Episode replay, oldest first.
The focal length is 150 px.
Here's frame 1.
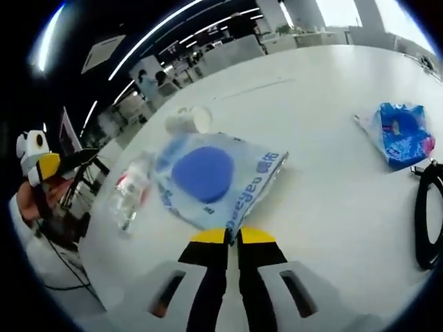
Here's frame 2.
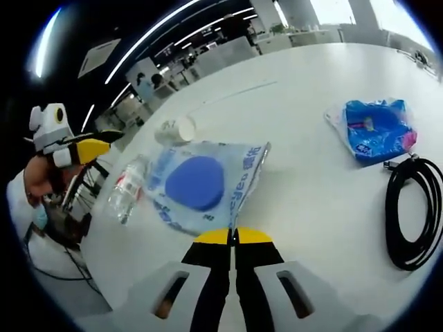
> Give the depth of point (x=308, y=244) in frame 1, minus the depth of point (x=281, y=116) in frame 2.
-13.3 centimeters.
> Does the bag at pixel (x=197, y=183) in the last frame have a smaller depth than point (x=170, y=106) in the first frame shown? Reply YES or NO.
YES.
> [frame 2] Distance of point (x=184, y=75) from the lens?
308.1 centimeters.
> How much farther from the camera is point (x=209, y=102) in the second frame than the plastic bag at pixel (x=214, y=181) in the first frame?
25.4 centimeters.
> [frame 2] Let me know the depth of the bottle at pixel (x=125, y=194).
22.4 centimeters.
